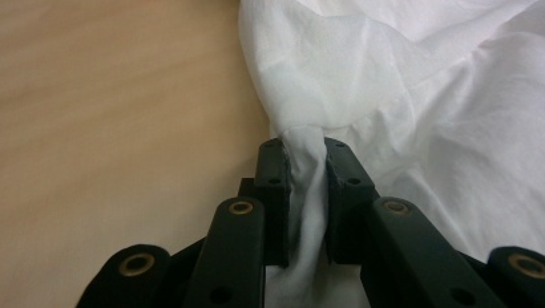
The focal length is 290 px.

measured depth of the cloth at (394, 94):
155 millimetres
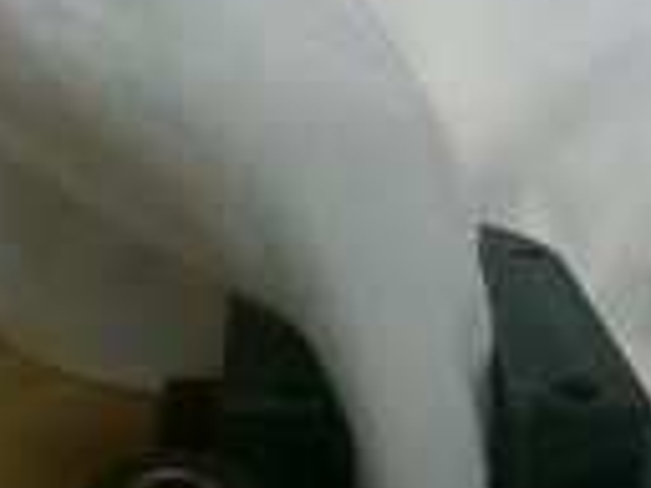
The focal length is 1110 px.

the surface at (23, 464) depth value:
126 millimetres
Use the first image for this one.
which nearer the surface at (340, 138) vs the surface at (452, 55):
The surface at (340, 138)
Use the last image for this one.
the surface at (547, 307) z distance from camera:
90 millimetres
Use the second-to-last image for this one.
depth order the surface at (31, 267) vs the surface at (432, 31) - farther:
The surface at (432, 31)
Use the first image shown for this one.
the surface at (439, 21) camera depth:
186 millimetres
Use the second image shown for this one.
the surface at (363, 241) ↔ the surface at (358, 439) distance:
15 millimetres
